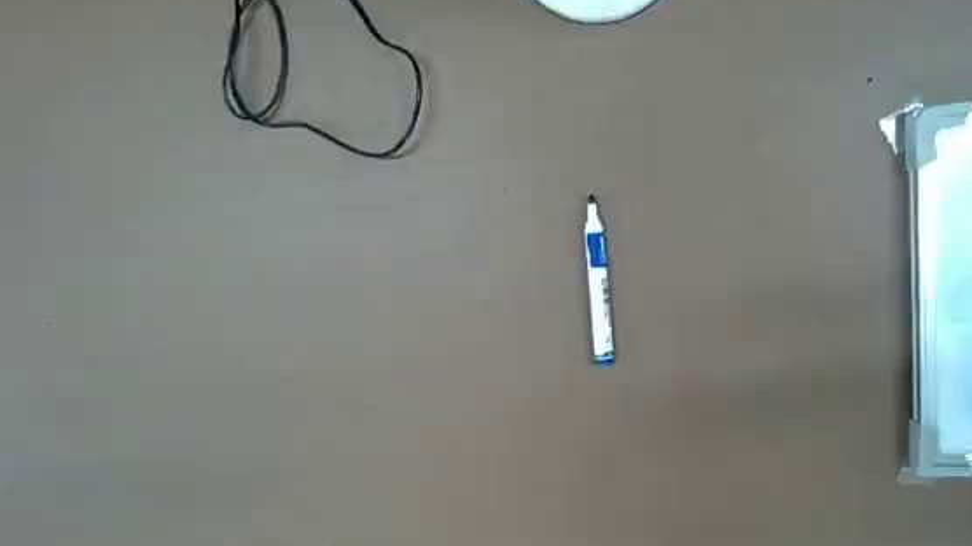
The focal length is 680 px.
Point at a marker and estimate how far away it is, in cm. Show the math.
Pixel: (591, 231)
Edges: (592, 196), (604, 364)
Span in the image = sqrt((604 - 592)^2 + (364 - 196)^2) = 168 px
Real span ≈ 13.6 cm
Distance = focal length * real span / span in the image = 680 * 13.6 / 168 = 55.0 cm
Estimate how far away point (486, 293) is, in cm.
56.6
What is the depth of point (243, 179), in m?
0.562
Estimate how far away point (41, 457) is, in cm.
60.8
